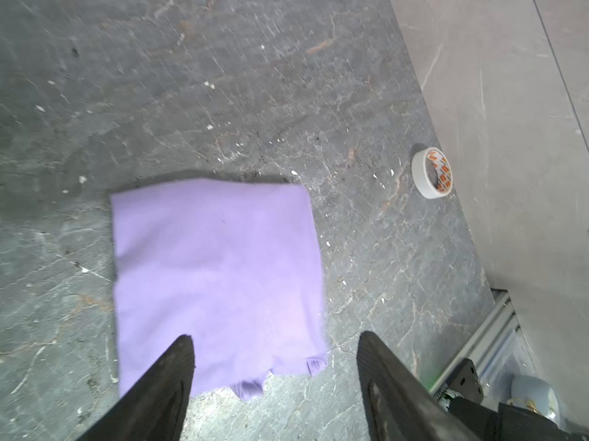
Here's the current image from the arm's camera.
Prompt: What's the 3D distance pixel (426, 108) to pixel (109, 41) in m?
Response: 0.562

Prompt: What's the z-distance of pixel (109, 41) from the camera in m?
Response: 0.242

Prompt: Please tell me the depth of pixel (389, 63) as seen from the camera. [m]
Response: 0.495

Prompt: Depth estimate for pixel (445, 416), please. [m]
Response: 0.060

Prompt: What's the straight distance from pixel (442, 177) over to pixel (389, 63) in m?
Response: 0.235

